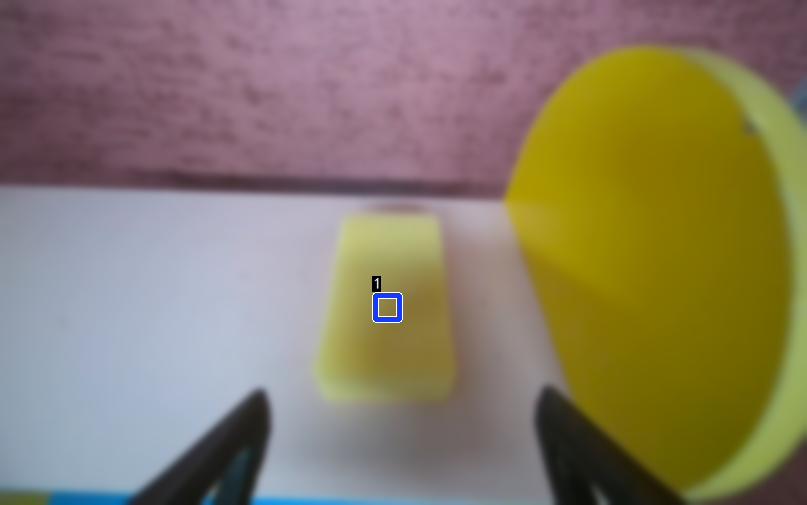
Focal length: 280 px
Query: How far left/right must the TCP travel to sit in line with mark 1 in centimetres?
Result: 0.4 to the left
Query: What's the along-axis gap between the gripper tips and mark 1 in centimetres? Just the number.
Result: 6.3
